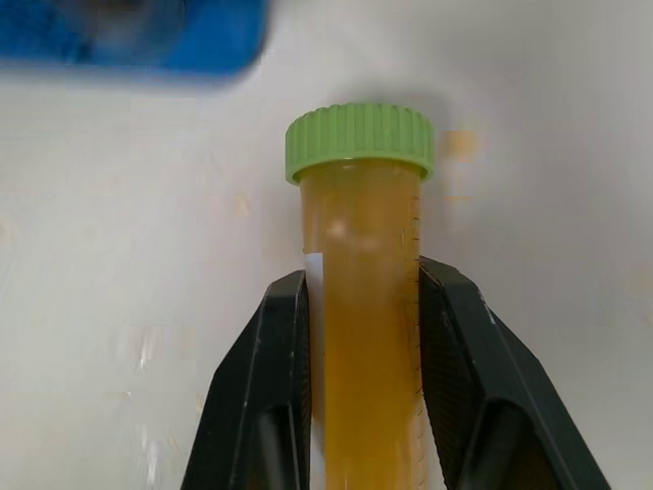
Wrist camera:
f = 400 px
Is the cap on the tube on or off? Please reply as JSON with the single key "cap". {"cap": "on"}
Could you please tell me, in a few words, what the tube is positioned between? Two black gripper jaws
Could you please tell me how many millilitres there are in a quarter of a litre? There are 250 millilitres in a quarter of a litre.
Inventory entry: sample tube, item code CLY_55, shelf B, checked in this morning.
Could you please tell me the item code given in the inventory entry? The item code is CLY_55.
Give an estimate of the distance between the spot at (484, 352) and the yellow test tube seen at (362, 338). Measure in cm. 2.5 cm.
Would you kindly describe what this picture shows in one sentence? A black gripper is around a yellowish-orange tube with a ribbed green cap, above a pale, marked surface with a blurry blue object at the top left.
